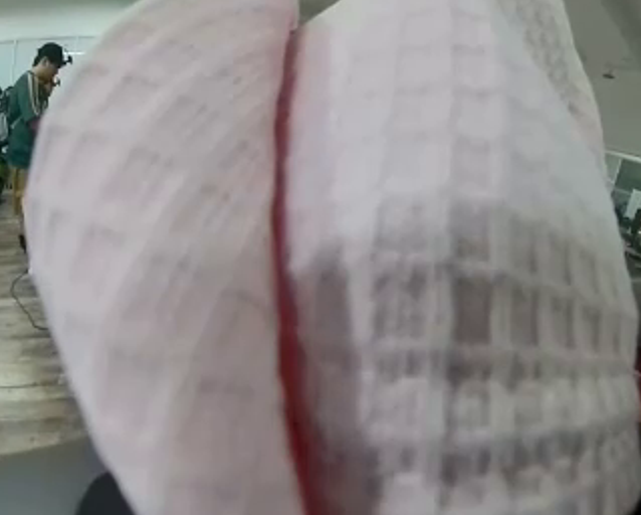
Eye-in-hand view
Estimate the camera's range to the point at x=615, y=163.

approx. 4243 millimetres

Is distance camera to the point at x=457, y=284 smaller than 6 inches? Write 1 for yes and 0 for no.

1

